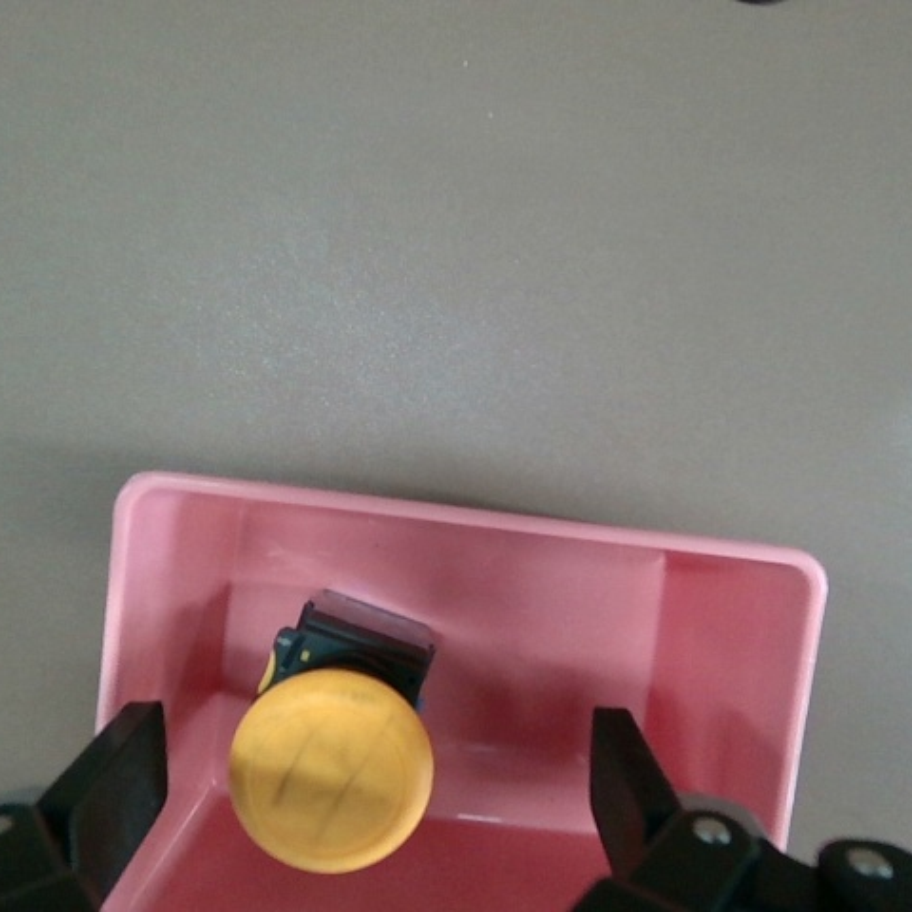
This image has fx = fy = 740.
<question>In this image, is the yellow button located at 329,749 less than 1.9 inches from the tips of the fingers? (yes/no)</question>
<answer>yes</answer>
